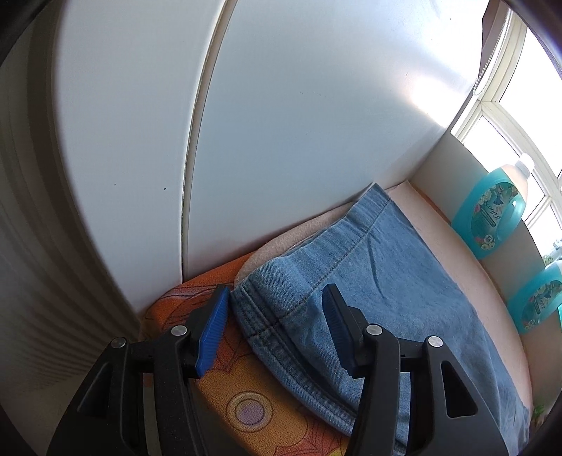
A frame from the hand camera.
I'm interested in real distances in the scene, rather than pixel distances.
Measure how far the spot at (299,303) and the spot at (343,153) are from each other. approx. 0.110 m
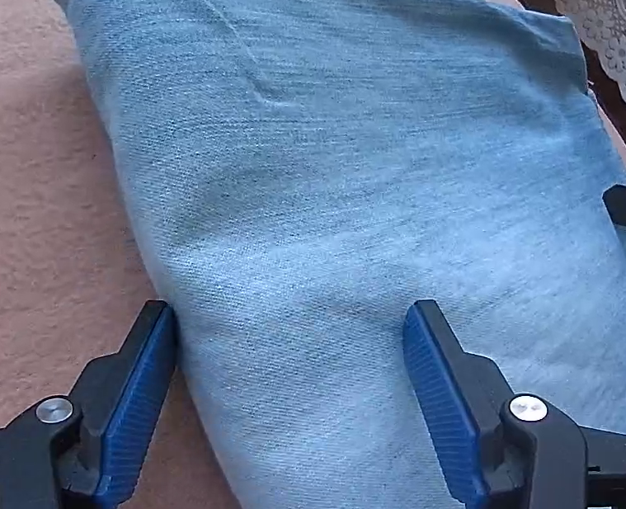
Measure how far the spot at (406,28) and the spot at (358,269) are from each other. approx. 0.100 m
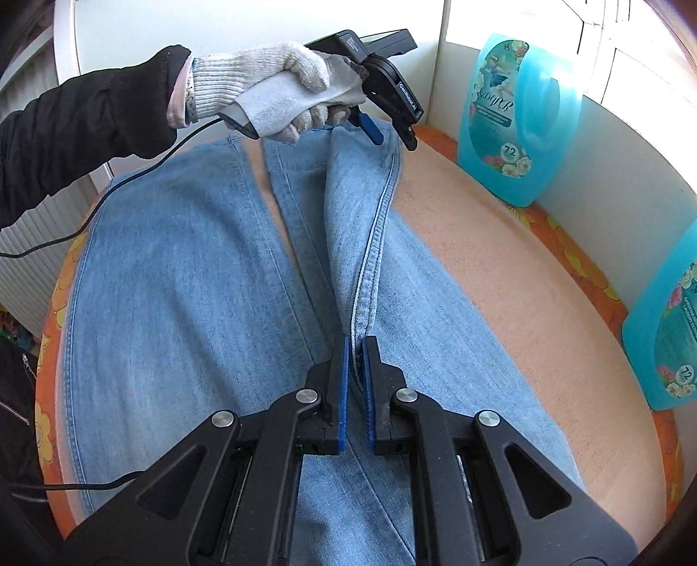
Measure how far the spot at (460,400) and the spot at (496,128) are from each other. approx. 0.306 m
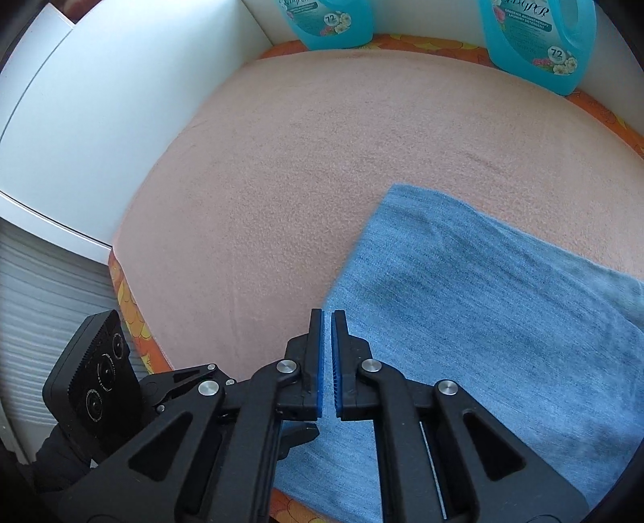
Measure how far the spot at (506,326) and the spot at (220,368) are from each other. approx. 0.235 m
